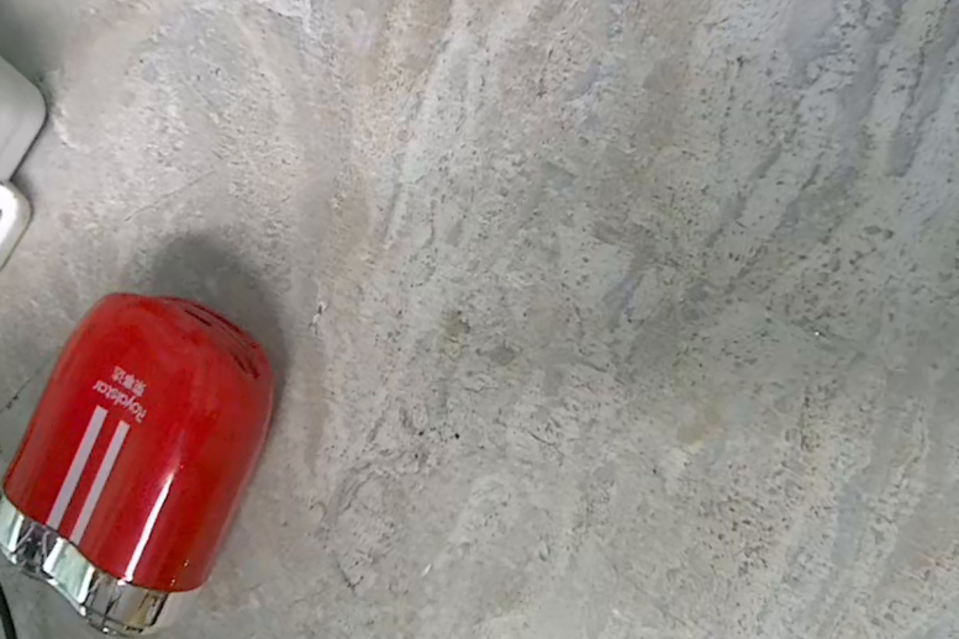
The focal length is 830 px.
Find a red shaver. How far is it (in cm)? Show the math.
Position in the image: (149, 427)
Opposite edges: (34, 415), (236, 506)
Size in the image = sqrt((236 - 34)**2 + (506 - 415)**2) = 222 px
Actual size ~ 5.3 cm
Depth = focal length * actual size / size in the image = 830 * 5.3 / 222 = 19.8 cm
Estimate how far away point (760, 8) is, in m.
0.195
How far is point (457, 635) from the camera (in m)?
0.197
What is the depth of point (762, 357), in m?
0.186
